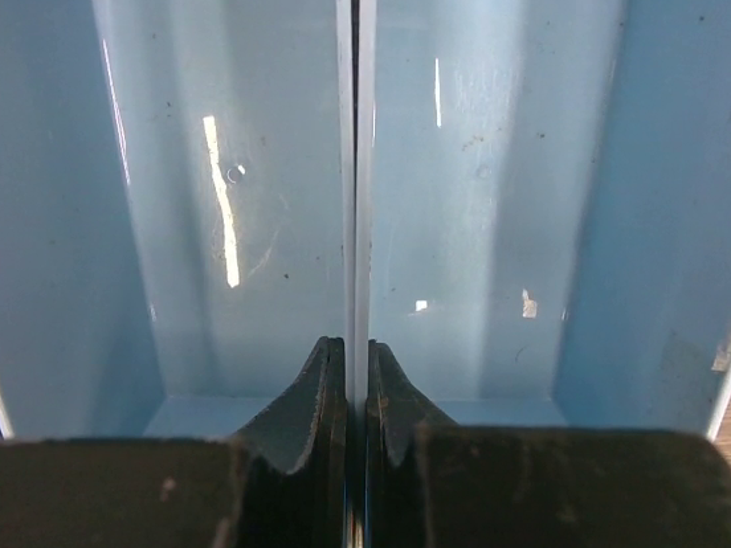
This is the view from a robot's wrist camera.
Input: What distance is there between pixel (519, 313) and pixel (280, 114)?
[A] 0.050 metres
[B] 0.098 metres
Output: B
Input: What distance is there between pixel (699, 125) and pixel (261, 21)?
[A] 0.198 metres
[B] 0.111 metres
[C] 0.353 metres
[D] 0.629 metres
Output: B
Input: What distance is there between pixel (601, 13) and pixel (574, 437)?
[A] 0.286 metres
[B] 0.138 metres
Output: B
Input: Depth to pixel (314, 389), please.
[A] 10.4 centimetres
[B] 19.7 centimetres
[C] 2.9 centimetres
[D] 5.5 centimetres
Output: A
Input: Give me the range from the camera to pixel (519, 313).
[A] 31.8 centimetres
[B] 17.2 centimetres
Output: B
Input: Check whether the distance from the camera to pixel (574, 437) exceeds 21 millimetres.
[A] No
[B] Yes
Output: B
